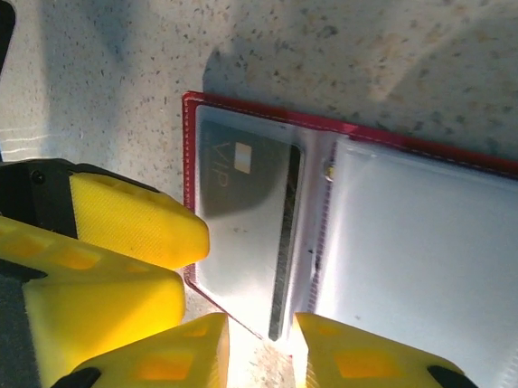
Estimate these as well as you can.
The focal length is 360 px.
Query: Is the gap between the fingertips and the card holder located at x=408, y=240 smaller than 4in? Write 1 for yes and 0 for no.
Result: 1
